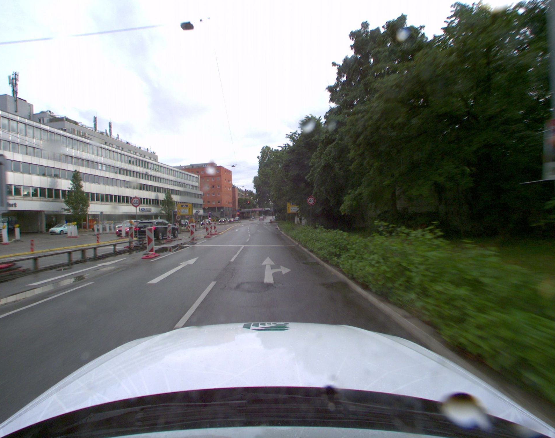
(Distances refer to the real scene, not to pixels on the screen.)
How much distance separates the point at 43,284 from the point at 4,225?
74.2 ft

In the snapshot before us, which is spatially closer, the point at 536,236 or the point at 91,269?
the point at 91,269

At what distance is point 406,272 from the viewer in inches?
171

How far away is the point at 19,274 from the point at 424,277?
34.3ft

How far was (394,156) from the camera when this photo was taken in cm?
968

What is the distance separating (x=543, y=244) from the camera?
29.5 ft

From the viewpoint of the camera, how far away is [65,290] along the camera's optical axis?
609 centimetres

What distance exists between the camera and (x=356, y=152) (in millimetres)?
10072

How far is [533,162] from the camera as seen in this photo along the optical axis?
35.1ft

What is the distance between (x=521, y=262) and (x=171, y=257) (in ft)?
37.4

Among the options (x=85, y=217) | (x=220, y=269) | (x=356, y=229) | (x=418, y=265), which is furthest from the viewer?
(x=85, y=217)

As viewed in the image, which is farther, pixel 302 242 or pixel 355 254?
pixel 302 242

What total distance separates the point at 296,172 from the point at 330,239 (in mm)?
15611

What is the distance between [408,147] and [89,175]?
193 ft

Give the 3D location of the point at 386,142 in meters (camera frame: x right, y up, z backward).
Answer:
(3.83, 2.66, -10.12)

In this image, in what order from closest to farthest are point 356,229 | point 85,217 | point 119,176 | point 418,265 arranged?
point 418,265
point 356,229
point 85,217
point 119,176

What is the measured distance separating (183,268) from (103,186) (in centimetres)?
5713

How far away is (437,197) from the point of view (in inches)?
616

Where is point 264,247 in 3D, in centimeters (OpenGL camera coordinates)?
(-73, -159, -1593)

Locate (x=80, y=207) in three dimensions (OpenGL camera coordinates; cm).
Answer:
(-3234, 185, -4446)

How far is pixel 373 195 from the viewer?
974 centimetres

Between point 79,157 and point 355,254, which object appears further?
point 79,157

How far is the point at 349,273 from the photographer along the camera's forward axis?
6922 mm
